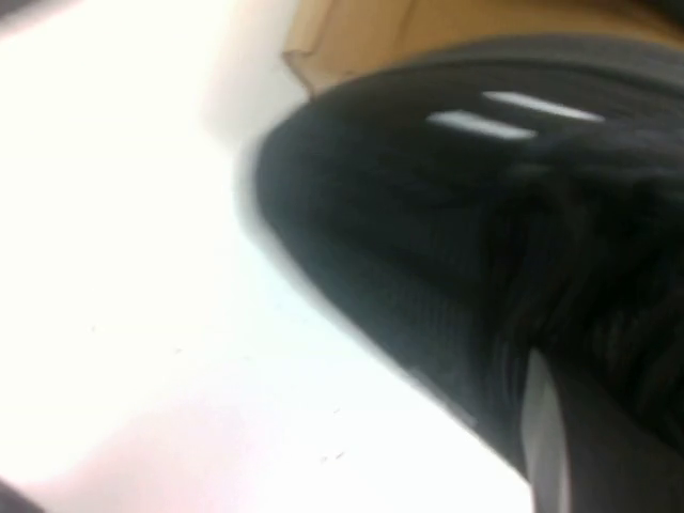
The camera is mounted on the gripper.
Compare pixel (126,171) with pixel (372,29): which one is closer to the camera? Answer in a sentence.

Pixel (126,171) and pixel (372,29) differ in depth, and the closer of them is pixel (372,29).

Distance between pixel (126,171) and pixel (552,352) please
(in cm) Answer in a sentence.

The distance of pixel (126,171) from pixel (552,352) is about 47.6 cm.

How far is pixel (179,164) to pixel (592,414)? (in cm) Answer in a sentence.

The real-world distance between pixel (179,164) and pixel (592,414) is approximately 46.6 cm.

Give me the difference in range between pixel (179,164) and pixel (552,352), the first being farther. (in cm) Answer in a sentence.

From the viewpoint, pixel (179,164) is farther than pixel (552,352) by approximately 40.2 cm.

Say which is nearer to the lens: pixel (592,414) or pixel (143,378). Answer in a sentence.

When pixel (592,414) and pixel (143,378) are compared by distance to the camera, the closer is pixel (592,414).

